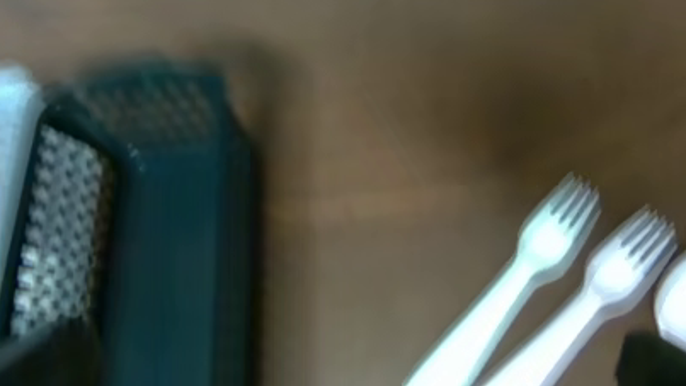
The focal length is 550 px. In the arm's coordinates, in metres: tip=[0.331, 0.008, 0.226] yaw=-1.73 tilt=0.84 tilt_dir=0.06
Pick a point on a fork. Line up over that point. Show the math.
Fork: at (557, 225)
Spot straight below the gripper: (455, 380)
Error right in the image ≈ 0.063 m
Error up in the image ≈ 0.084 m
Image right, in the arm's axes = (cos(yaw), sin(yaw)) = (cos(-1.73), sin(-1.73)) = (-0.159, -0.987)
Image up, in the arm's axes = (-sin(yaw), cos(yaw)) = (0.987, -0.159)
Move = error right × image right + error up × image up = 0.063 × (-0.159, -0.987) + 0.084 × (0.987, -0.159) = (0.073, -0.076) m
New position = tip + move = (0.331, 0.008) + (0.073, -0.076) = (0.404, -0.068) m
Length of the move = √(0.073² + (-0.076)²) = 0.105 m
Lined up to begin with (within 0.02 m)? 0.105 ≥ 0.02, so no
